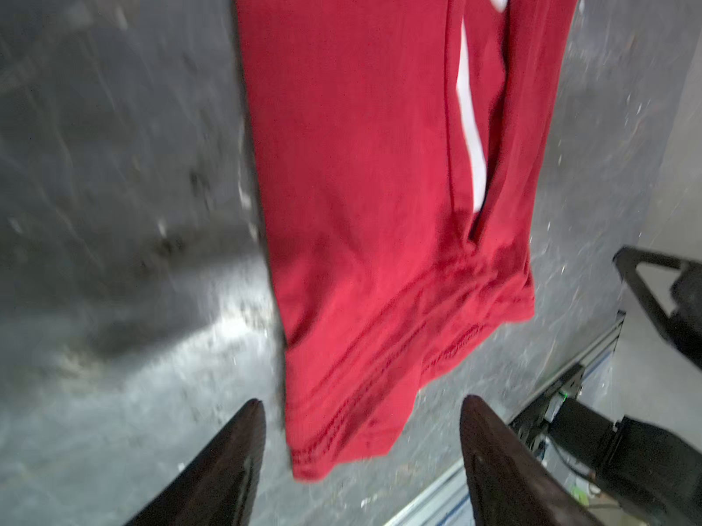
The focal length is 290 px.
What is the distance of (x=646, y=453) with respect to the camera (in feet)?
0.961

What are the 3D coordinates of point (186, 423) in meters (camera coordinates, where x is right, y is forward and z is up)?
(-0.067, 0.126, -0.061)

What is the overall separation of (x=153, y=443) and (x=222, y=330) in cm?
4.7

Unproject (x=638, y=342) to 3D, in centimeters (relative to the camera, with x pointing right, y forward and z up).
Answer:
(55.3, 54.6, -14.2)

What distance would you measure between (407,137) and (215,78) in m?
0.081

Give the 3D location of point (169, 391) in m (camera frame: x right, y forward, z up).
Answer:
(-0.070, 0.119, -0.046)

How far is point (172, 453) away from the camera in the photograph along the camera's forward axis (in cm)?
12.6

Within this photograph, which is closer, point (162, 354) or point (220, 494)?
point (220, 494)

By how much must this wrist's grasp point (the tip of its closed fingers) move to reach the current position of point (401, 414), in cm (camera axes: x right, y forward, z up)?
(2.8, 8.7, -3.9)

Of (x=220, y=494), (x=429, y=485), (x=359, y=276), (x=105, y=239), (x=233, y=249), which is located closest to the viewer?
(x=220, y=494)

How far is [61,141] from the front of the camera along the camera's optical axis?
0.277ft

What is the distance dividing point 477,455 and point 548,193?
24.7cm

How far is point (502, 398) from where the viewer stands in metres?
0.313

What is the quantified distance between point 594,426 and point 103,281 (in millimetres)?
475

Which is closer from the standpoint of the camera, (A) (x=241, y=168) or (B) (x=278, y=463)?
(A) (x=241, y=168)

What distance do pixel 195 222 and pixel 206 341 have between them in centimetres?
4.5

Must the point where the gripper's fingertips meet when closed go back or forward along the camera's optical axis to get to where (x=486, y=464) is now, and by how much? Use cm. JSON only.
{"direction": "back", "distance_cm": 2.1}

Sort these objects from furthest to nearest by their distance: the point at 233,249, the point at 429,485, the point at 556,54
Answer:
1. the point at 429,485
2. the point at 556,54
3. the point at 233,249

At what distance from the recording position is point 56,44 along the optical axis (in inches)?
3.10

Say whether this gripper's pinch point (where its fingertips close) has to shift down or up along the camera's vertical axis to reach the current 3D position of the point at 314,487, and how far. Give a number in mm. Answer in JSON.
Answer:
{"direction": "down", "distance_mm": 77}

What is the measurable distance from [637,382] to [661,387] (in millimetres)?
35

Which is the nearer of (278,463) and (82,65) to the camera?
(82,65)

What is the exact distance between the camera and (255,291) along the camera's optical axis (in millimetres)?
127

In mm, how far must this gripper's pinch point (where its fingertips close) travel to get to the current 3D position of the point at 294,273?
61

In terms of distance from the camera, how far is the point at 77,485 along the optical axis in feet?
0.365

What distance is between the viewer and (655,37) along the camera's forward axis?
303 mm

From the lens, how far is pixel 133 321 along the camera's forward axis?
0.106 m
